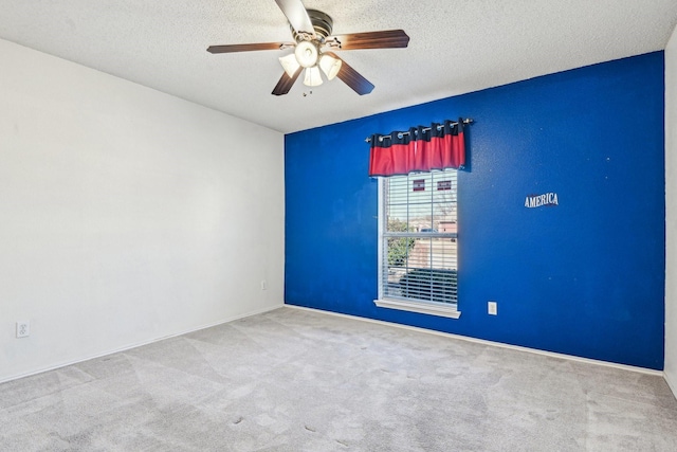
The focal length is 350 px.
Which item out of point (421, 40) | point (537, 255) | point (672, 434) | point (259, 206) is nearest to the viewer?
point (672, 434)

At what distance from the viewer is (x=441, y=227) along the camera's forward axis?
147 inches

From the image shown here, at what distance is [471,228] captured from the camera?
11.6 feet

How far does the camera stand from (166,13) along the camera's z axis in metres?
2.25

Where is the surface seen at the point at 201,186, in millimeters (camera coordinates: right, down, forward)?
(-1538, -439, 3922)

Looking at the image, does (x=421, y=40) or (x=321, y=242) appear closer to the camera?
(x=421, y=40)

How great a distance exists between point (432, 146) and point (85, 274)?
345 centimetres

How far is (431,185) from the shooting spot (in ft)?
12.5

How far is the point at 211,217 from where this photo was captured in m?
4.03

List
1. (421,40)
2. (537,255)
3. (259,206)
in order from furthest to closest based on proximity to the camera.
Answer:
(259,206) > (537,255) > (421,40)

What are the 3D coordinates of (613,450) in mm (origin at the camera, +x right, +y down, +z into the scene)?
(1395, 1140, 1775)

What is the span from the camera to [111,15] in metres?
2.28

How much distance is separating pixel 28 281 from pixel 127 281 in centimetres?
73

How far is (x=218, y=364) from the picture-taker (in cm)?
287

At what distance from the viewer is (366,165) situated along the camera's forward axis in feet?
13.9

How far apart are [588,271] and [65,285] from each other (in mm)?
4345

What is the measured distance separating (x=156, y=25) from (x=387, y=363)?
3053mm

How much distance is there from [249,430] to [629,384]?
8.60 feet

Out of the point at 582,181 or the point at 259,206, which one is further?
the point at 259,206

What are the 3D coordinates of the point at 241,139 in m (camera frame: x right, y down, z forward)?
(-1.22, -1.09, 4.39)

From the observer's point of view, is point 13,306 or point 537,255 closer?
point 13,306

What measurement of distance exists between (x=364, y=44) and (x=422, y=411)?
2270mm

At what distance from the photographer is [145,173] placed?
3.41 m
